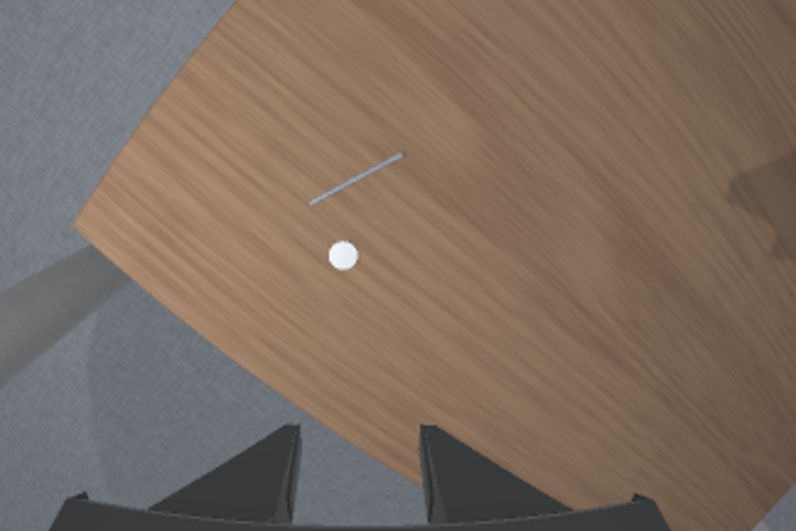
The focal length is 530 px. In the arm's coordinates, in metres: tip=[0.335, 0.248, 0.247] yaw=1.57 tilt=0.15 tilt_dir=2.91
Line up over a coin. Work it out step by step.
Coin: pixel (342, 254)
Going straight down, the gripper lands at: (348, 236)
Offset right in the picture ≈ -0.005 m
Offset up in the picture ≈ -0.014 m
Picture right, in the arm's axes = (cos(yaw), sin(yaw)) = (cos(1.57), sin(1.57)) = (0.001, 1.000)
Picture up, in the arm's axes = (-sin(yaw), cos(yaw)) = (-1.000, 0.001)
Move = offset right * picture right + offset up * picture up = -0.005 * (0.001, 1.000) + (-0.014) * (-1.000, 0.001) = (0.014, -0.005) m
Goal = tip + move = (0.335, 0.248) + (0.014, -0.005) = (0.349, 0.243) m
Length of the move = sqrt(0.014^2 + (-0.005)^2) = 0.015 m
Lined up before the move (within 0.02 m)? 0.015 < 0.02, so yes
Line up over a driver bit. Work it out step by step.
Driver bit: pixel (357, 178)
Going straight down, the gripper lands at: (348, 236)
Offset right in the picture ≈ 0.006 m
Offset up in the picture ≈ 0.046 m
Picture right, in the arm's axes = (cos(yaw), sin(yaw)) = (cos(1.57), sin(1.57)) = (0.001, 1.000)
Picture up, in the arm's axes = (-sin(yaw), cos(yaw)) = (-1.000, 0.001)
Move = offset right * picture right + offset up * picture up = 0.006 * (0.001, 1.000) + 0.046 * (-1.000, 0.001) = (-0.046, 0.006) m
Goal = tip + move = (0.335, 0.248) + (-0.046, 0.006) = (0.289, 0.254) m
Length of the move = sqrt((-0.046)^2 + 0.006^2) = 0.046 m
Lined up before the move (within 0.02 m)? 0.046 >= 0.02, so no
